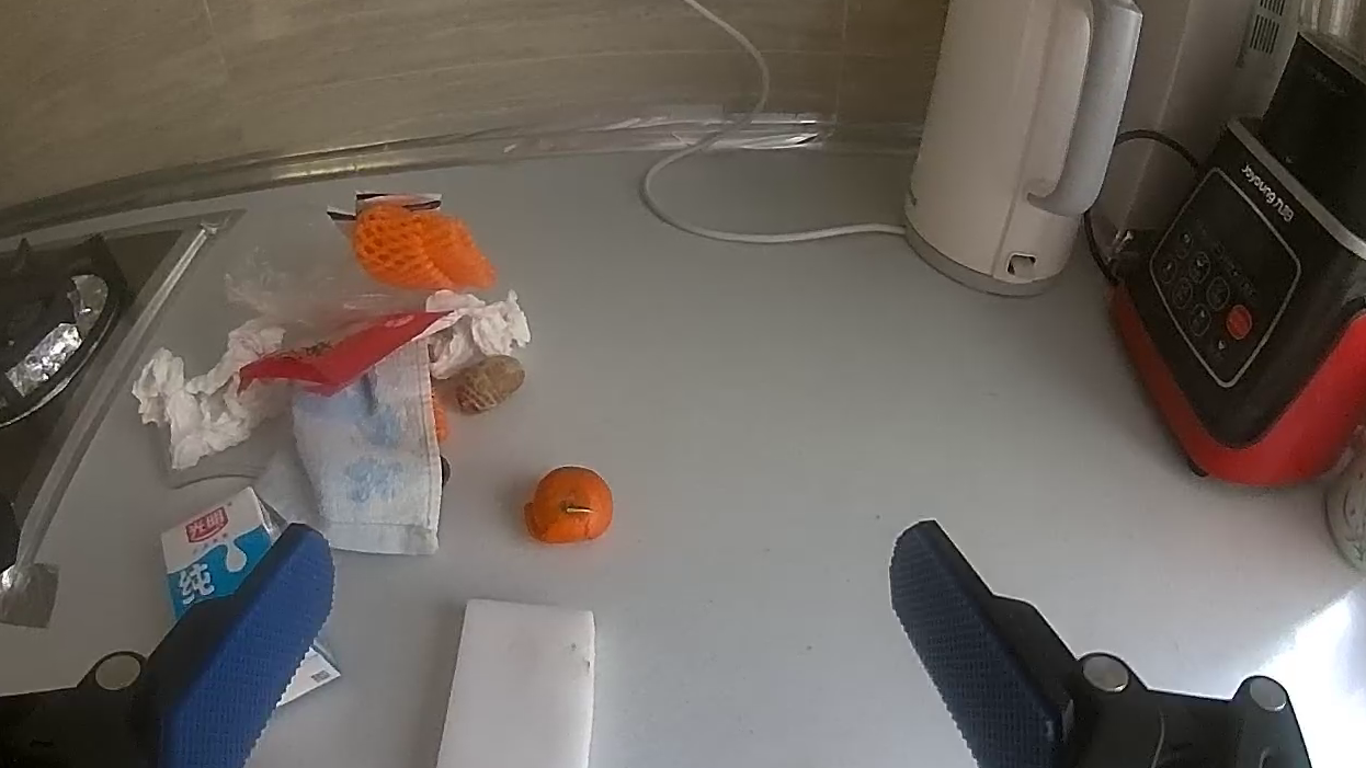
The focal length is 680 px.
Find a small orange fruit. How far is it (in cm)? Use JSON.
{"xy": [571, 501], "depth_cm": 31.6}
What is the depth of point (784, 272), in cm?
47.5
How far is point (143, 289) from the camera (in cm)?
51.1
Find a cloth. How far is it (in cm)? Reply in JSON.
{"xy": [365, 442], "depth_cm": 33.1}
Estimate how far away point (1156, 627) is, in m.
0.249
